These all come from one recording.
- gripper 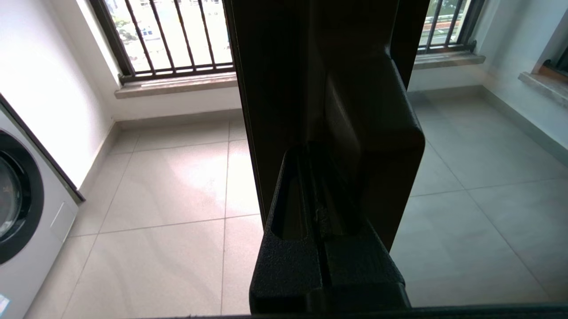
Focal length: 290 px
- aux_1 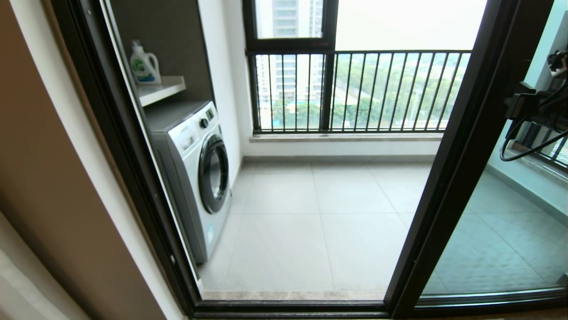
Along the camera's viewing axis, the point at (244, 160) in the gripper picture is 5.7 feet out.
